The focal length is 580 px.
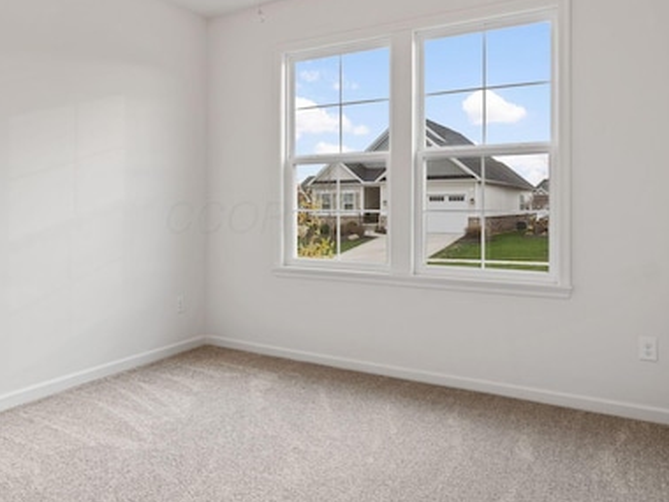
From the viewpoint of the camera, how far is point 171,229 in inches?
168

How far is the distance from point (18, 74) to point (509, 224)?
3021 mm

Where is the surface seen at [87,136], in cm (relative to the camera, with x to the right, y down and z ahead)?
(-157, -73, 352)

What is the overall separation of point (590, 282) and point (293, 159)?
214cm

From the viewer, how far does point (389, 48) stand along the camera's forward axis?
3.90 meters

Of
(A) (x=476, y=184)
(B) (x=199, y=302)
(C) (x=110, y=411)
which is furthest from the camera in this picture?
(B) (x=199, y=302)

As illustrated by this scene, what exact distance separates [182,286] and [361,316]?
1404 mm

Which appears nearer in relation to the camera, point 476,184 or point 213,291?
point 476,184

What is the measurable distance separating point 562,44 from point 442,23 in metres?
0.72

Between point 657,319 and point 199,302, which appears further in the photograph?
point 199,302

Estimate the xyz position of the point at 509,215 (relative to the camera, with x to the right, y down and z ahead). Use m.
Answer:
(1.06, -0.22, 3.69)

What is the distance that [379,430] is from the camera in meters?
3.06

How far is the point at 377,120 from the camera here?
13.3 ft

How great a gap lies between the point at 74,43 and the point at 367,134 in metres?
2.01

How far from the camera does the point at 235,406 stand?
3.34 m

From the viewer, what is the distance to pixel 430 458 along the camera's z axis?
9.04ft

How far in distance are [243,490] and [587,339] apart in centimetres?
210

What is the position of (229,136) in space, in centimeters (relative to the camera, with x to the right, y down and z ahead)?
(-83, -90, 449)

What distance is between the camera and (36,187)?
10.6 ft

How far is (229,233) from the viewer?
454cm

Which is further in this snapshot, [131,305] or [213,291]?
[213,291]

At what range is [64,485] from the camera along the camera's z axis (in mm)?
2332

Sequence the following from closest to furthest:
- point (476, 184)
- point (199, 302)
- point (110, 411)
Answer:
point (110, 411), point (476, 184), point (199, 302)
